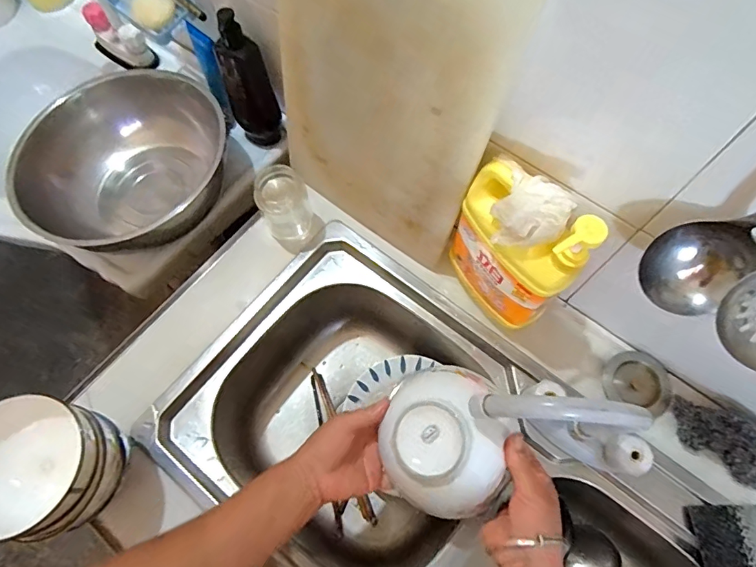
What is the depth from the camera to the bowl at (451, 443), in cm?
43.2
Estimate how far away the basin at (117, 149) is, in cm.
70.7
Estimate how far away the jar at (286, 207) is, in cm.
66.5
